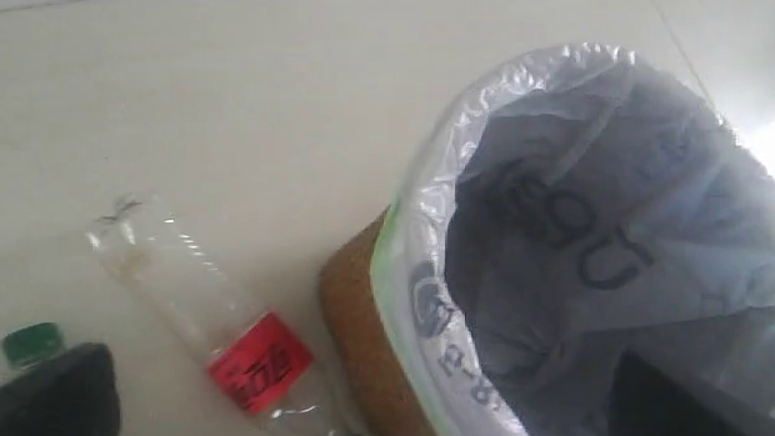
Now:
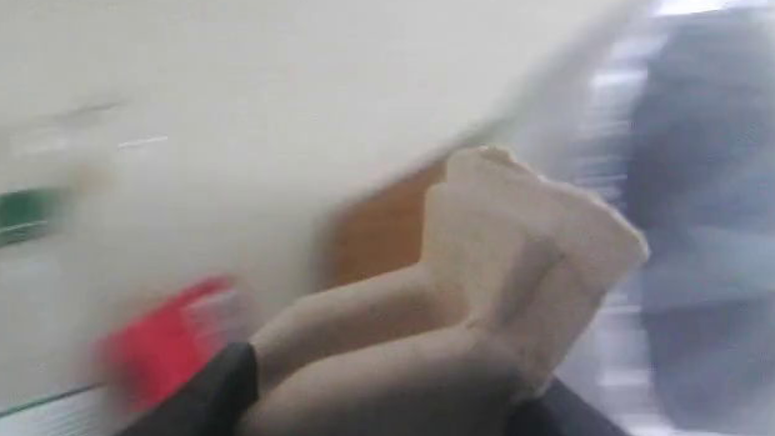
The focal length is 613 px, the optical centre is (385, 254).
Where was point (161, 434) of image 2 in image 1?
on the gripper
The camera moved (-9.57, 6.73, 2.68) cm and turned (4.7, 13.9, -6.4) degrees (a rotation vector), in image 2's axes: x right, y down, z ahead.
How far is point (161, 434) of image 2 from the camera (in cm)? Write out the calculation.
Same point in image 1: it moves with the camera, so can't triangulate
Depth ≈ 8.8 cm
